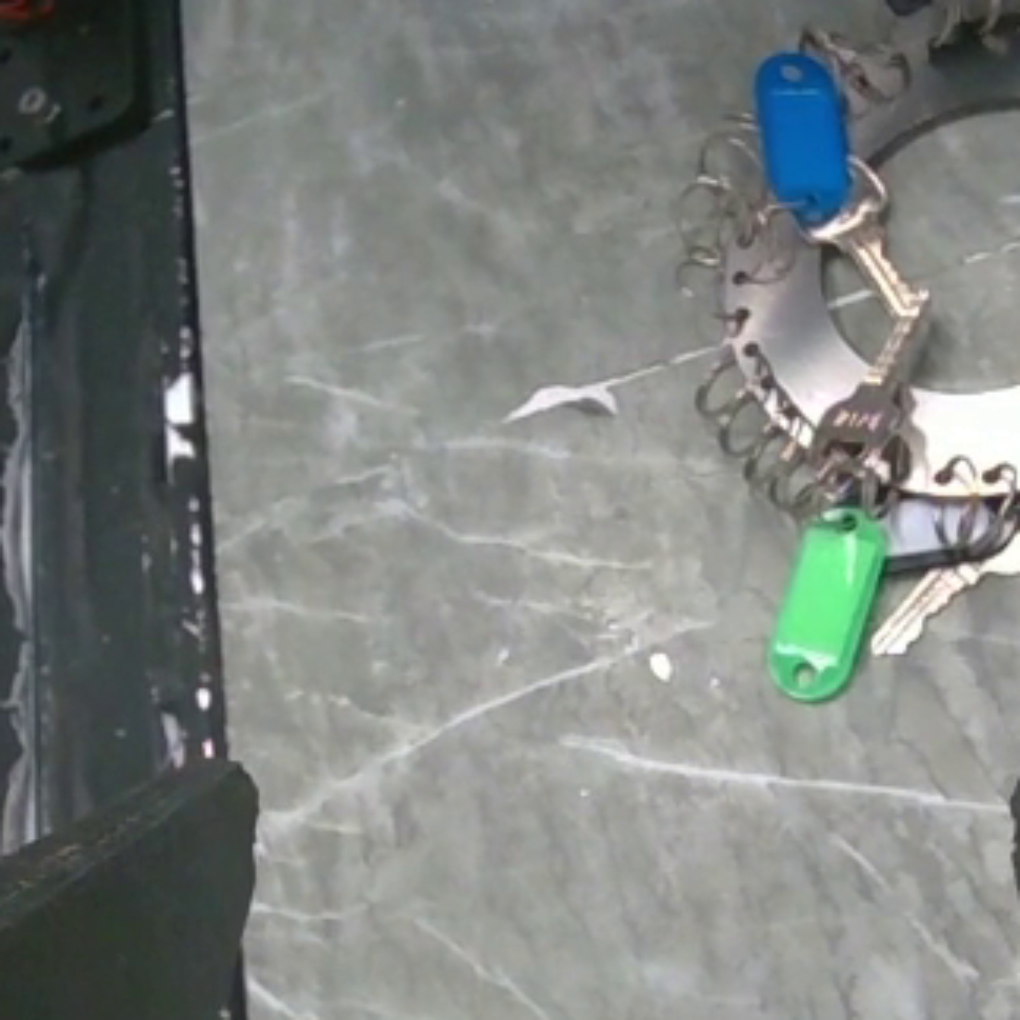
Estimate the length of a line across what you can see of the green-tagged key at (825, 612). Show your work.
Real size ≈ 4.9 cm
Endpoints: (800, 698), (855, 510)
Size in the image = √((855 - 800)² + (698 - 510)²) = 196 px
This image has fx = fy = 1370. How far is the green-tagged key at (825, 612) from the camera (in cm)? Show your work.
Distance from the camera = focal length · real size / size in the image = 1370 · 4.9 / 196 = 34.3 cm
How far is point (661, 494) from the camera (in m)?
0.370
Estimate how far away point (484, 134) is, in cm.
42.4
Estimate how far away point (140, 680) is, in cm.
41.1
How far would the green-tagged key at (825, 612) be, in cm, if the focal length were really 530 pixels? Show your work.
Distance from the camera = focal length · real size / size in the image = 530 · 4.9 / 196 = 13.2 cm
